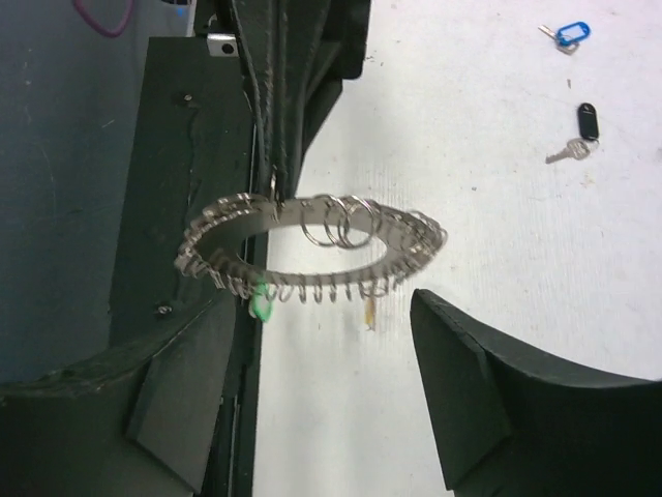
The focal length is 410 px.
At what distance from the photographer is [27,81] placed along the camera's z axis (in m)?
0.473

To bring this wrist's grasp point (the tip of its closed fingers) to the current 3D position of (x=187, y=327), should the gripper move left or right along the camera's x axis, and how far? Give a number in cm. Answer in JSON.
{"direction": "left", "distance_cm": 3.3}

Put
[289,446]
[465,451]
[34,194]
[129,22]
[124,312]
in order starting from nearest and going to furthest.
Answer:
[465,451], [289,446], [124,312], [34,194], [129,22]

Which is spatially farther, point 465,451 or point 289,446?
point 289,446

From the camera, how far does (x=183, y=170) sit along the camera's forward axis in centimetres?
44.3

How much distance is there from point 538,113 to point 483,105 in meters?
0.064

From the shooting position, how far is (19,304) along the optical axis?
1.338ft

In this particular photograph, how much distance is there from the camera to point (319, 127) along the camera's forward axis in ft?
0.616

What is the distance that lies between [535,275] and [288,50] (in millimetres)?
368

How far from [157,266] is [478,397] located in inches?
15.46

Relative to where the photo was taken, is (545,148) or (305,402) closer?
(305,402)

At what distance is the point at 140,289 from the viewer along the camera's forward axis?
41.1 cm

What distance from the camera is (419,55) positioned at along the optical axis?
0.486 metres

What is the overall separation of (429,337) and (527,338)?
0.334 m

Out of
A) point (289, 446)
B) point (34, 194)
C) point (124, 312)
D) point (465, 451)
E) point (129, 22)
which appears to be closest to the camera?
point (465, 451)

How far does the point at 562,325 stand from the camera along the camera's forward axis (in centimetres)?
40.7

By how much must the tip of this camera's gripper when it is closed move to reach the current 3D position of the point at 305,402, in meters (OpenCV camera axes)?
(-0.019, 0.129, 0.237)

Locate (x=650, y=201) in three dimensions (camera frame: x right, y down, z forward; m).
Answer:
(0.352, -0.050, 0.441)

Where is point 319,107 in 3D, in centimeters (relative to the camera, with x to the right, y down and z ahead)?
(-0.5, -6.5, 18.9)

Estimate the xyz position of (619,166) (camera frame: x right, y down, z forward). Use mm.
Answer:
(325, -90, 451)

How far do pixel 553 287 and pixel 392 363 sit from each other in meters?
0.186

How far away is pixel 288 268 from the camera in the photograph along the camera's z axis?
41.9cm

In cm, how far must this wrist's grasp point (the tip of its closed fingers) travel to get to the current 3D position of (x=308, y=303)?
26.4

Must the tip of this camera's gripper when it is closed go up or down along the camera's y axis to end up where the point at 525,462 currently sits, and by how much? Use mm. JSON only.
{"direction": "down", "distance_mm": 17}

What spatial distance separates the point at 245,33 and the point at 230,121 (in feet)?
1.081

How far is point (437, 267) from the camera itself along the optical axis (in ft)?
1.378

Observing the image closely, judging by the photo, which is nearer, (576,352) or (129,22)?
(576,352)
